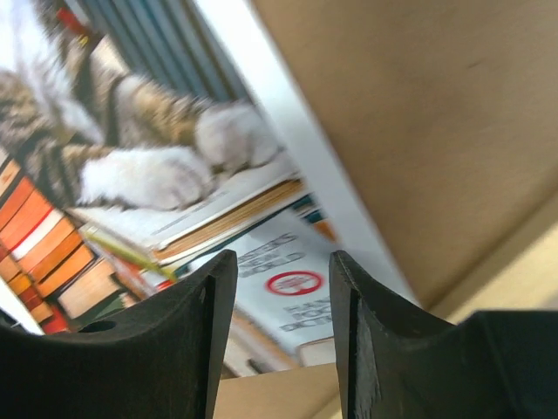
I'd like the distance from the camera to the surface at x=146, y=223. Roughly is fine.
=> Somewhere near 19 cm.
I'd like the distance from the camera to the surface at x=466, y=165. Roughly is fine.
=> Somewhere near 11 cm.
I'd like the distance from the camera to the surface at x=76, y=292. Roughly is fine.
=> Somewhere near 25 cm.
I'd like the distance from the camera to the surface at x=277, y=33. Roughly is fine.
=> Somewhere near 12 cm.
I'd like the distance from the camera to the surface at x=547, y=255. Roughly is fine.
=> Somewhere near 10 cm.
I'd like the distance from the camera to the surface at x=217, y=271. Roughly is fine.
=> Somewhere near 12 cm.
